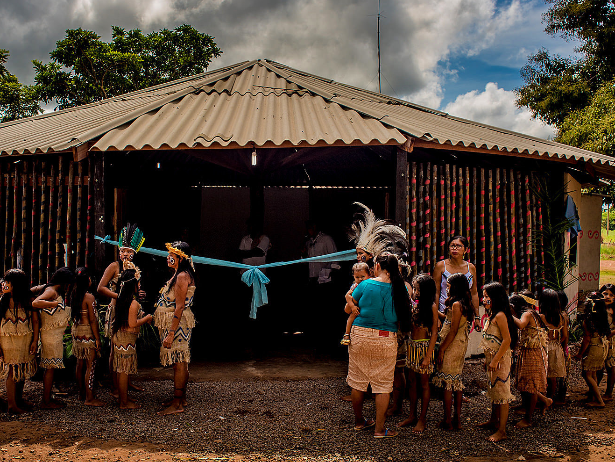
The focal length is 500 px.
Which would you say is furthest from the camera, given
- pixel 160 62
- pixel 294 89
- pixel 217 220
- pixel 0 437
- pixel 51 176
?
pixel 160 62

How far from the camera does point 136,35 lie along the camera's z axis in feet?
68.1

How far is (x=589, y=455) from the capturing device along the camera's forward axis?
399 cm

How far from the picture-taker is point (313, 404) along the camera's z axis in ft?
16.0

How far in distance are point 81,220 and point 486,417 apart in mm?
4880

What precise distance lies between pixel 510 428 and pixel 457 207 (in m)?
2.78

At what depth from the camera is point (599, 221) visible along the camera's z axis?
13.9m

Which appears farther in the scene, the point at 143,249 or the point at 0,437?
the point at 143,249

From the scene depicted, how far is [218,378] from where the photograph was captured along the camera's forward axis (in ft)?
18.8

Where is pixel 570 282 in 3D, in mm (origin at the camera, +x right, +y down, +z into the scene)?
(3484, 690, 6895)

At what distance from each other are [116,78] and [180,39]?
3.26 metres

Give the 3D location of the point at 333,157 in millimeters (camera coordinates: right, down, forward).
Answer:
(450, -1352, 9231)

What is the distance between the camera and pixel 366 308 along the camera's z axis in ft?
13.4

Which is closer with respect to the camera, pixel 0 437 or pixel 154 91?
pixel 0 437

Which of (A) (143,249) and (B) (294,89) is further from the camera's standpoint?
(B) (294,89)

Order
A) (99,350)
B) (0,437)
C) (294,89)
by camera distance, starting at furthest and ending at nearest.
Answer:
(294,89) → (99,350) → (0,437)

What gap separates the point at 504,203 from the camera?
664 cm

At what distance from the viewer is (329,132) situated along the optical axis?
5.66 metres

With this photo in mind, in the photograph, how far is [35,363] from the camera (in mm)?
4420

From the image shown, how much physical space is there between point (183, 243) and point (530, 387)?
3305 mm

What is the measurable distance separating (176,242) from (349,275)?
3.52 meters

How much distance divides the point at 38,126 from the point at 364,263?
5598 millimetres

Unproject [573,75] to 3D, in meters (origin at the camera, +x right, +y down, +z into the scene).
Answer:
(8.60, -5.05, 16.90)
